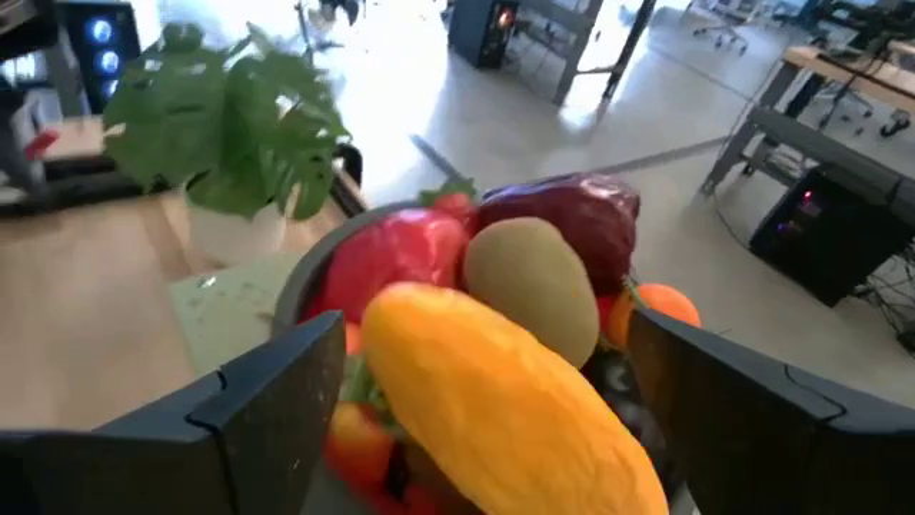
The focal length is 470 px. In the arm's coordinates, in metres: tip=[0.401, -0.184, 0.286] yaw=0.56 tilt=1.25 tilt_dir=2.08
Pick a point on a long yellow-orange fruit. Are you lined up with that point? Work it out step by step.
Long yellow-orange fruit: at (499, 408)
Where the gripper would land if it went straight down: (478, 394)
Offset right in the picture ≈ 0.005 m
Offset up in the picture ≈ -0.003 m
Picture right, in the arm's axes = (cos(yaw), sin(yaw)) = (cos(0.56), sin(0.56)) = (0.847, 0.531)
Picture up, in the arm's axes = (-sin(yaw), cos(yaw)) = (-0.531, 0.847)
Move = offset right × picture right + offset up × picture up = 0.005 × (0.847, 0.531) + (-0.003) × (-0.531, 0.847) = (0.006, 0.000) m
Target = tip + move = (0.401, -0.184) + (0.006, 0.000) = (0.407, -0.184) m
Distance to move = √(0.006² + 0.000²) = 0.006 m
Lined up (within 0.02 m)? 0.006 < 0.02, so yes
